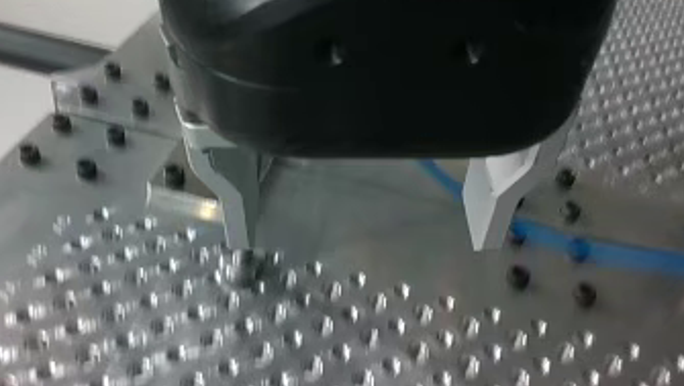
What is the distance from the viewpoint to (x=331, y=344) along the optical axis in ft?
0.82

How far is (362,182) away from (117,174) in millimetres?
126

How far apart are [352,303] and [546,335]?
0.09m

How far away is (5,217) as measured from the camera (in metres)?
0.27

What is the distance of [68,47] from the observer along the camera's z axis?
43.8 centimetres

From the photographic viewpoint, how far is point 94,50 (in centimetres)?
44.3

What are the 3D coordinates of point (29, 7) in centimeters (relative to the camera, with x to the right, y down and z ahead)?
(-83.9, -49.9, 164.2)

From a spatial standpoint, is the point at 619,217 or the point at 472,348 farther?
the point at 619,217

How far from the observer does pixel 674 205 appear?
0.36m

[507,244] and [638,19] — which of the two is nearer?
[507,244]

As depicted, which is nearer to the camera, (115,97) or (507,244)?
(507,244)

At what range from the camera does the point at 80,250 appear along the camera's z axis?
265mm

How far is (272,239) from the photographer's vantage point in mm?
289

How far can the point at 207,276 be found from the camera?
0.26 m

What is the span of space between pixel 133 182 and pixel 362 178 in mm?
118

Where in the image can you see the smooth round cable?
[623,254]

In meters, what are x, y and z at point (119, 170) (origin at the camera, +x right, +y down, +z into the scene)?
(-0.112, -0.011, 0.307)

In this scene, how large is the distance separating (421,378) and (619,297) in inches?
4.56
